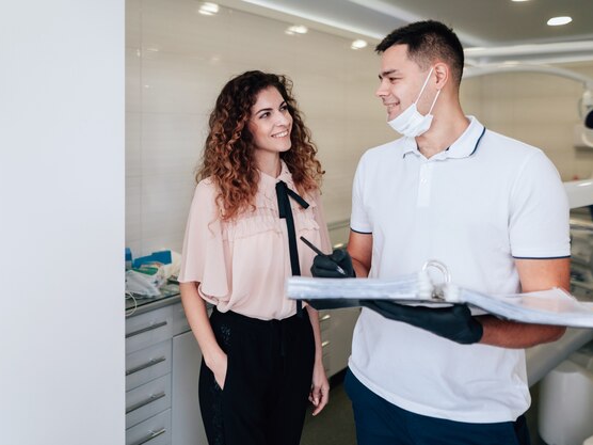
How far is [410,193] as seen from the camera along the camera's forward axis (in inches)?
59.9

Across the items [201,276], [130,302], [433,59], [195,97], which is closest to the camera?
[433,59]

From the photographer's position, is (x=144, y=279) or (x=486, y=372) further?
(x=144, y=279)

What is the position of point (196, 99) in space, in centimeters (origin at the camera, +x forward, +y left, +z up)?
(310, 52, 64)

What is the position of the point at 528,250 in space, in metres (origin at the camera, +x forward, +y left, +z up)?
(1.33, -0.52, -0.06)

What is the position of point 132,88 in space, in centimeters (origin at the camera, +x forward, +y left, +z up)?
(278, 77, 63)

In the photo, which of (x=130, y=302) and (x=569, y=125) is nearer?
(x=130, y=302)

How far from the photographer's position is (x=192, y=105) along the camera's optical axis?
308cm

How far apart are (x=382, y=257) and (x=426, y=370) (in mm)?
308

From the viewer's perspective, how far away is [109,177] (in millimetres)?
1626

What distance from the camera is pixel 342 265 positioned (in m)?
1.43

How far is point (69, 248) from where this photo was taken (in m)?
1.56

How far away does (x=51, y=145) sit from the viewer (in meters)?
1.49

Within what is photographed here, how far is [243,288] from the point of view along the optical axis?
6.31 ft

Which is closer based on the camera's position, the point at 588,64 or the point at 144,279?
the point at 144,279

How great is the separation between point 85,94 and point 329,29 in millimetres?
2859

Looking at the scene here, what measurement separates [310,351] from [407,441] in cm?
63

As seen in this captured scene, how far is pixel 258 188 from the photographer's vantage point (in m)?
2.05

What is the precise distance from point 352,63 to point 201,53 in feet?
5.47

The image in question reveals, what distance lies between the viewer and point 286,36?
3.72 m

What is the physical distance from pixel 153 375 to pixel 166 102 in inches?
52.1

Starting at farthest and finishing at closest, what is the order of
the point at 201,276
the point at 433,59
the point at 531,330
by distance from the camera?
the point at 201,276 → the point at 433,59 → the point at 531,330

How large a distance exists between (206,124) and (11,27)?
1.79 m
